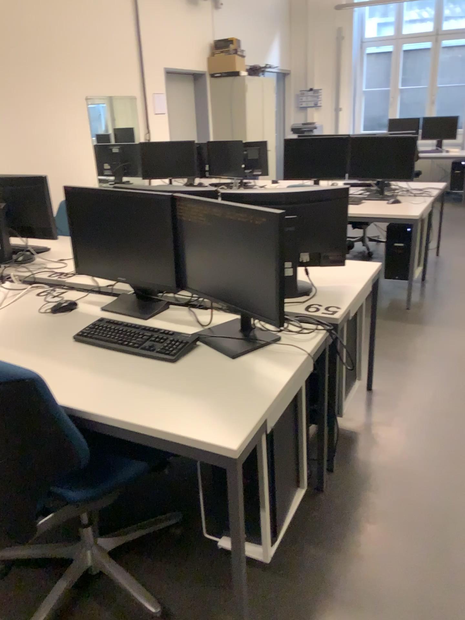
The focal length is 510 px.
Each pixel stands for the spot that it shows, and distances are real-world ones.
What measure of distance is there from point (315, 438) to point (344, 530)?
0.46 meters

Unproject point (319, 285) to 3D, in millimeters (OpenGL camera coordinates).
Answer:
(396, 78, -2301)

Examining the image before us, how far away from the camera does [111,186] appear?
2.00 meters

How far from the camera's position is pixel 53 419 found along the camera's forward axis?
1.33 meters

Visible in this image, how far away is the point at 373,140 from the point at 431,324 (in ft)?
5.39

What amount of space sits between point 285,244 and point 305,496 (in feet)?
3.47

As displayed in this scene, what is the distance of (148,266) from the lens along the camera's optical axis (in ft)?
6.57

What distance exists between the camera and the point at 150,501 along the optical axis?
213 cm

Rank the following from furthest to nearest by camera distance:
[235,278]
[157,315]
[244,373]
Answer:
1. [157,315]
2. [235,278]
3. [244,373]

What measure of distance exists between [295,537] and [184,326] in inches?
34.6

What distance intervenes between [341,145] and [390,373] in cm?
224

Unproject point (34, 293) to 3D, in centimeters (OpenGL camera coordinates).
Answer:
(-93, 5, -241)

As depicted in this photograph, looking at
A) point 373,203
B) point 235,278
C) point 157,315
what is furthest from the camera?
point 373,203

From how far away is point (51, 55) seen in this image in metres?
4.27

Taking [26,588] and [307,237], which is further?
[307,237]

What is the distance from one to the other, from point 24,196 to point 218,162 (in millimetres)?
2426

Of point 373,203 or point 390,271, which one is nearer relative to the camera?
point 373,203

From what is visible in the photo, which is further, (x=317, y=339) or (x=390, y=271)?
(x=390, y=271)

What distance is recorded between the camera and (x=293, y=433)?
207cm

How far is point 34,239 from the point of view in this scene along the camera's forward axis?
9.80ft

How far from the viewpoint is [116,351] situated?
177 cm

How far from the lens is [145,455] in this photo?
185 cm

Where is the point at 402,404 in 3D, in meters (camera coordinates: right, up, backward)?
(0.90, -0.53, -2.71)
